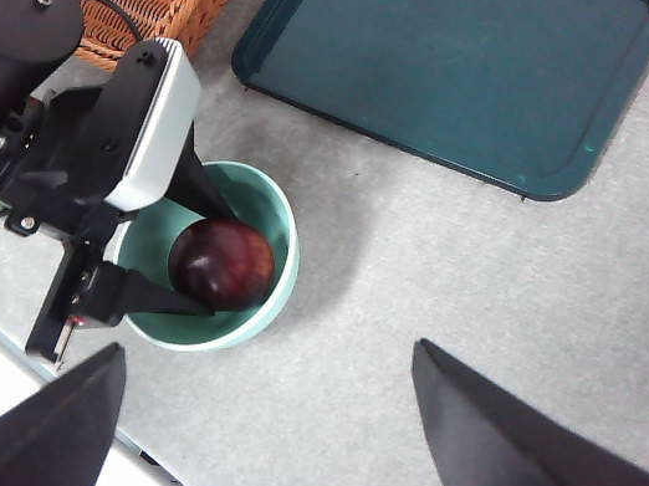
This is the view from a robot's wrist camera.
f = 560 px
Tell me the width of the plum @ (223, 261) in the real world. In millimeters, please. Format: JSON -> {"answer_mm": 62}
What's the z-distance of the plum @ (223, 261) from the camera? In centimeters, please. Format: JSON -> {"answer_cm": 31.3}
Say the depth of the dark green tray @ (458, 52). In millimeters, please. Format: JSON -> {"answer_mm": 384}
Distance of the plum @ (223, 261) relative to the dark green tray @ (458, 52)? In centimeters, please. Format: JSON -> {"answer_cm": 21.9}
